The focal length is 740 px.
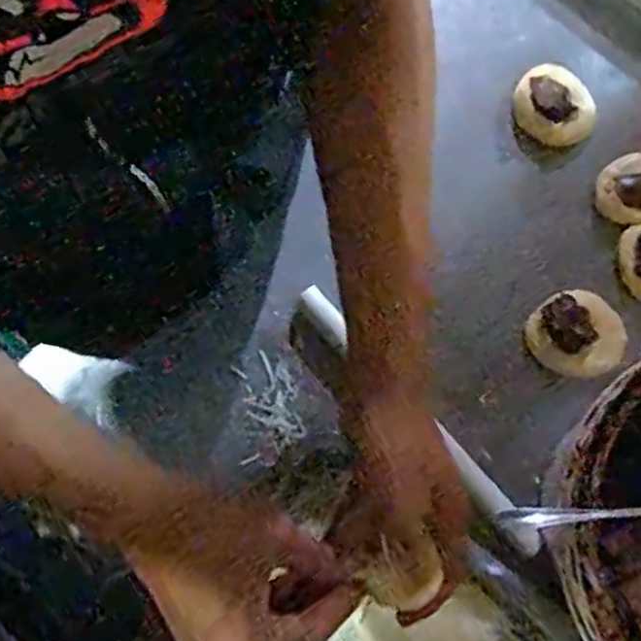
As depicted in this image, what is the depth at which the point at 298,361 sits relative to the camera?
59.0cm

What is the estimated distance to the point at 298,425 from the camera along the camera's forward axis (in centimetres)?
58.0

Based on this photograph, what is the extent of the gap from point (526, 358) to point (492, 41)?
29.4 centimetres

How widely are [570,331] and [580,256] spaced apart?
2.58 inches

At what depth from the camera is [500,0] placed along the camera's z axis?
651mm

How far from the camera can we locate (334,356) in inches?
23.19

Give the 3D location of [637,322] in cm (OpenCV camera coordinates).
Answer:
(25.4, 0.1, 57.3)

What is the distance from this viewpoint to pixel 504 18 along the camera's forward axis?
0.649 metres

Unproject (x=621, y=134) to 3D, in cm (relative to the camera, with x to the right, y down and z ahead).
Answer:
(26.2, -16.2, 61.1)

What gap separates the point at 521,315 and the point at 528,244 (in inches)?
2.37

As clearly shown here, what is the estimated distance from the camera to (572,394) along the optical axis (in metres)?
0.560

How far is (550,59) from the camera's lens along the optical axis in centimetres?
63.4

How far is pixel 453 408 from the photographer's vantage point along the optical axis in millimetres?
579

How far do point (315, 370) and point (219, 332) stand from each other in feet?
0.264

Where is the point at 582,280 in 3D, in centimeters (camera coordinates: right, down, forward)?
(21.3, -3.4, 58.3)

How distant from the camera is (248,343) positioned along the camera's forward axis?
593 millimetres

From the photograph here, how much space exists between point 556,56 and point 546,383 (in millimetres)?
295
